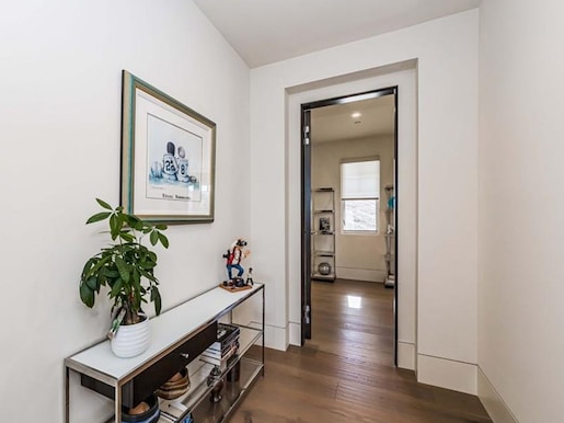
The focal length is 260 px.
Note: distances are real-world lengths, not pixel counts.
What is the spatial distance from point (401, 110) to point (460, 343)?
180 cm

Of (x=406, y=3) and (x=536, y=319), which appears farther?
(x=406, y=3)

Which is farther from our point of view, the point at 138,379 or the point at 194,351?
the point at 194,351

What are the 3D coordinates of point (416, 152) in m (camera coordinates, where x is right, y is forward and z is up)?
(1.03, 2.13, 0.46)

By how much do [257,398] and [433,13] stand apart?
114 inches

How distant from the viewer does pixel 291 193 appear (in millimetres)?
2573

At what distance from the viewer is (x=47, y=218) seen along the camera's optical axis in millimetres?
879

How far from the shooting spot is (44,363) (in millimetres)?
882

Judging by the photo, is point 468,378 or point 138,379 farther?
point 468,378

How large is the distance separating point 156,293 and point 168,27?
1.50 meters

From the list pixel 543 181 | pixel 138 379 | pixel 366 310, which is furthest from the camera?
pixel 366 310

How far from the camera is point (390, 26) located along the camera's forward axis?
203cm

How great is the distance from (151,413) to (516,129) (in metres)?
2.19

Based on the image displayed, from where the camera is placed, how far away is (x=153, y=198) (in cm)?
136

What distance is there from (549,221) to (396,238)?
43.2 inches

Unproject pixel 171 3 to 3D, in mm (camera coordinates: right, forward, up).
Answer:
(-671, 1490, 1248)

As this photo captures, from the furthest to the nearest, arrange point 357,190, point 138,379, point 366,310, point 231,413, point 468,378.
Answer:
point 357,190
point 366,310
point 468,378
point 231,413
point 138,379

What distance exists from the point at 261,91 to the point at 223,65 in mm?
506

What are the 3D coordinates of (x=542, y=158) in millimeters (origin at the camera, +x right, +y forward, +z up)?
(1106, 1230, 230)

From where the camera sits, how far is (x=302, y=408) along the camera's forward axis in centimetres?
170

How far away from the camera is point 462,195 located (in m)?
1.95

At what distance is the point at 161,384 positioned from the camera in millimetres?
1055

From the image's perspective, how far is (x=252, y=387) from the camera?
1860 millimetres
